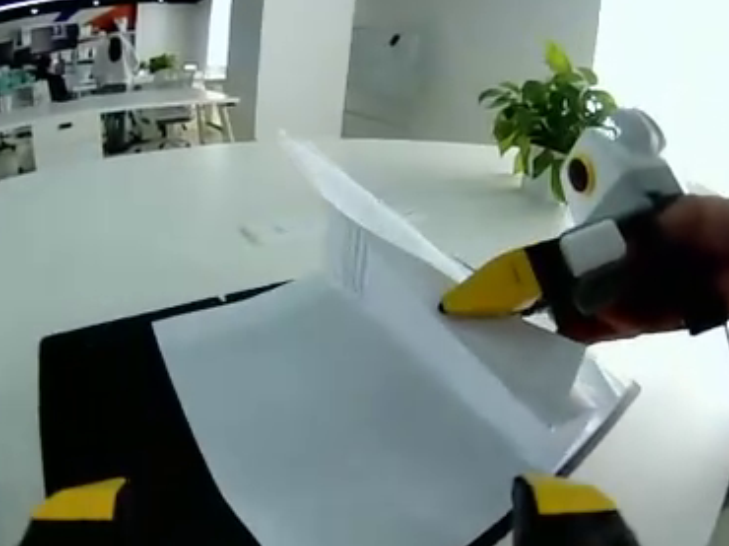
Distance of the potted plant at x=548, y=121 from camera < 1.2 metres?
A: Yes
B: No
A: Yes
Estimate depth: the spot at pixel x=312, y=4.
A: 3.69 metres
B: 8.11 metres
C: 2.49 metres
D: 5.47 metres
C: 2.49 metres
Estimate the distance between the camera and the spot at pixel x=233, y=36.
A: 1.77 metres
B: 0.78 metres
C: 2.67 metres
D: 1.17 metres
C: 2.67 metres
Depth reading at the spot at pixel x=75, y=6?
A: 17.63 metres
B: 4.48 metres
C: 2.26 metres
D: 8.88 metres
B: 4.48 metres
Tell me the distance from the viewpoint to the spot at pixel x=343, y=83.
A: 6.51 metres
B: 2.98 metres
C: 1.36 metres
B: 2.98 metres
